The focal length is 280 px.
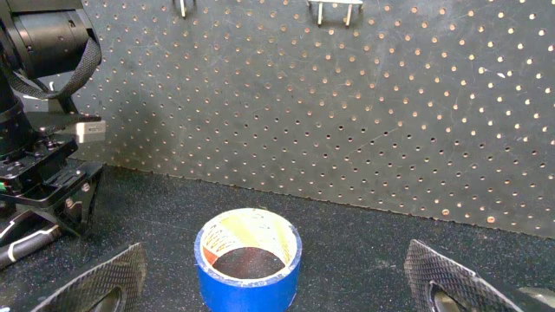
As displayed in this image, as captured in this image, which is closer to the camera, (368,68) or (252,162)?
(368,68)

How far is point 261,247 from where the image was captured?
0.301 metres

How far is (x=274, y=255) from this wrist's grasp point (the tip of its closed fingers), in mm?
210

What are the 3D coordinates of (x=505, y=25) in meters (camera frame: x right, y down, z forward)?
(0.211, -0.123, 0.259)

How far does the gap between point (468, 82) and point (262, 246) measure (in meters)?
0.270

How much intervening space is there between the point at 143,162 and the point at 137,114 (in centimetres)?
7.3

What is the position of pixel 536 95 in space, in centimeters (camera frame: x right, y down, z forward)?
(25.5, -6.2, 27.7)

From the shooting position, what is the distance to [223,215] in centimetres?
26.2

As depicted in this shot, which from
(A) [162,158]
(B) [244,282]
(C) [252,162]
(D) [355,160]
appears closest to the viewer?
(B) [244,282]

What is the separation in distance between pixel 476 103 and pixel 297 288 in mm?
260

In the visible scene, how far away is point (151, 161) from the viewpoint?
0.417m

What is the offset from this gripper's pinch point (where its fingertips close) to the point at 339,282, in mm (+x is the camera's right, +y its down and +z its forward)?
(60, 89, 172)

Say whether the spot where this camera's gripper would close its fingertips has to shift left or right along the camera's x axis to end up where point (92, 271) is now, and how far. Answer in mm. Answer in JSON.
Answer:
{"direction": "left", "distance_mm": 48}

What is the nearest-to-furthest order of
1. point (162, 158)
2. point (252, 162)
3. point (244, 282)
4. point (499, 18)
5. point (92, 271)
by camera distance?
point (92, 271) < point (244, 282) < point (499, 18) < point (252, 162) < point (162, 158)

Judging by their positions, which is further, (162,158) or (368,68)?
(162,158)

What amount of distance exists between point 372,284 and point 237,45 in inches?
11.39

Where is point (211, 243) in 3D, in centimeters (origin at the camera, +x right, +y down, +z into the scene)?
(-5.9, 7.8, 26.0)

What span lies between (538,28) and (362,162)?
20.0 cm

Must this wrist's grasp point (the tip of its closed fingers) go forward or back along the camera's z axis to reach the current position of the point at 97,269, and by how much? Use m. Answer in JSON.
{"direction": "back", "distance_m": 0.025}

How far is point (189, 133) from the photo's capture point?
0.383 m

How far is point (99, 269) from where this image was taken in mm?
74

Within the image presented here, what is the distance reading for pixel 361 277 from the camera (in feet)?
0.909

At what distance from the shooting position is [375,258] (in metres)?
0.298

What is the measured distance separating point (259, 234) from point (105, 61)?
0.301 meters

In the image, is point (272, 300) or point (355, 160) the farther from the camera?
point (355, 160)

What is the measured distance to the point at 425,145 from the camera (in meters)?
0.320

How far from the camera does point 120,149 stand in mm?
421
